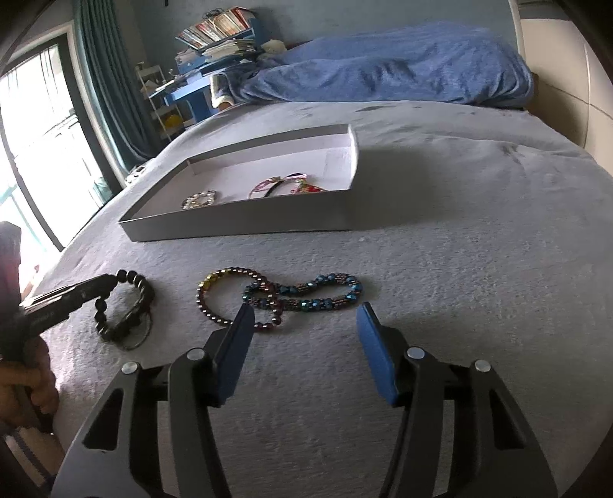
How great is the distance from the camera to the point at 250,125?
62.3cm

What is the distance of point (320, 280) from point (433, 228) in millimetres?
102

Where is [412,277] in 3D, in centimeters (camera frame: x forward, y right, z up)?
(14.0, 7.1, -1.7)

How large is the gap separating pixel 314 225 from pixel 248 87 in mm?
1010

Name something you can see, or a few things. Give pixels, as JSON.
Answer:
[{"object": "blue bracelet", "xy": [318, 293]}, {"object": "dark red bracelet", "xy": [230, 299]}]

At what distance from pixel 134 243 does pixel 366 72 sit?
0.91 metres

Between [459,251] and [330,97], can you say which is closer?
[459,251]

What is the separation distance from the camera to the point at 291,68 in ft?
2.61

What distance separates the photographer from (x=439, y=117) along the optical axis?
16.04 inches

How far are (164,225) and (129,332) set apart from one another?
4.66 inches

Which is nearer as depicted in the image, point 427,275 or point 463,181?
point 427,275

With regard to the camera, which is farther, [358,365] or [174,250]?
[174,250]

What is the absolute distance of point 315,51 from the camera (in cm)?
86.1

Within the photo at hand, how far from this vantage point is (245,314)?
0.337ft

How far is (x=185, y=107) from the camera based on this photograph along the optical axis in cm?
172.7

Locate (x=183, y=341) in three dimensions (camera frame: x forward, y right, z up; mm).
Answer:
(139, -83, -62)

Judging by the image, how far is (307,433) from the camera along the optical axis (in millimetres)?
86

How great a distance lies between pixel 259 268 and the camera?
0.581 ft
